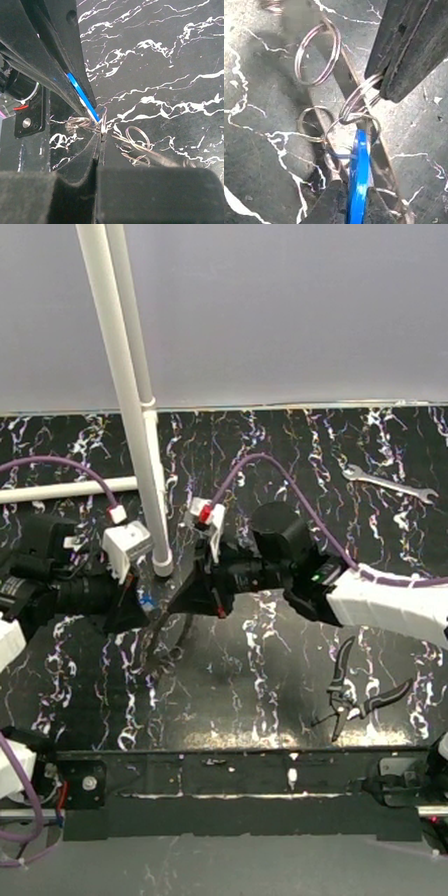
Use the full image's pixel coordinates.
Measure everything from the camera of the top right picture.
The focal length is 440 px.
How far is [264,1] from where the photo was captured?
0.906 ft

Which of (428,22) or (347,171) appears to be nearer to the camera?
(428,22)

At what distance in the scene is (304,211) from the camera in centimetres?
27.6

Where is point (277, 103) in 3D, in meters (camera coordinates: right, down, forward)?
(-0.036, -0.005, 0.275)

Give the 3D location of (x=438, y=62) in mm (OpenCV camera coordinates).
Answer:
(32, -15, 135)

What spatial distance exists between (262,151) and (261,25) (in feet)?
0.254

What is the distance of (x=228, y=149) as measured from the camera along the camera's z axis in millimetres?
267

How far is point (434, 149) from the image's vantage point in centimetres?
30.0

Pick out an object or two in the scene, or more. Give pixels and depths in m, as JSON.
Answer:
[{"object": "key", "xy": [357, 184], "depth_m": 0.115}]

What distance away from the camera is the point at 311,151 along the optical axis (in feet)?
0.915

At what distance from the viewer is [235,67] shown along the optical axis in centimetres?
27.0

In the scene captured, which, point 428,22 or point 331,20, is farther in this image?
point 331,20

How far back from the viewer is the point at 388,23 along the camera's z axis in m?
0.121

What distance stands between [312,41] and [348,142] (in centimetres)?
6.9

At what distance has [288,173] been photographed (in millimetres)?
275

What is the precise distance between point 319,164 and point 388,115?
0.185 ft

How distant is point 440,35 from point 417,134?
0.186 m
